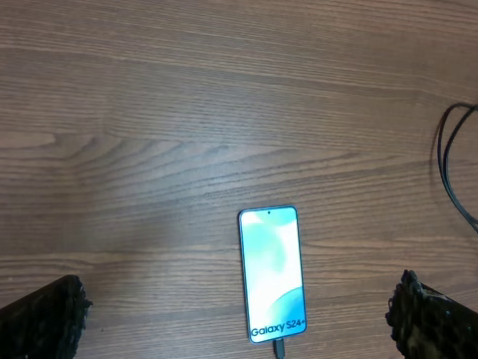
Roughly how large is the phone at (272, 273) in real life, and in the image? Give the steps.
True span ≈ 15.9 cm
Opposite edges: (267, 207), (278, 338)
Span in the image = √((278 − 267)² + (338 − 207)²) = 131 px
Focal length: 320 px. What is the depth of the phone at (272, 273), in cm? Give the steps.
Distance from the camera = focal length × true span / span in the image = 320 × 15.9 / 131 = 38.8 cm
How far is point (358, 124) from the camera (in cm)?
45.5
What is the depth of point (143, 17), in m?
0.372
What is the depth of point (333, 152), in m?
0.440
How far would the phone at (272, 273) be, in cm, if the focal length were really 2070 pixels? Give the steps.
Distance from the camera = focal length × true span / span in the image = 2070 × 15.9 / 131 = 251.2 cm
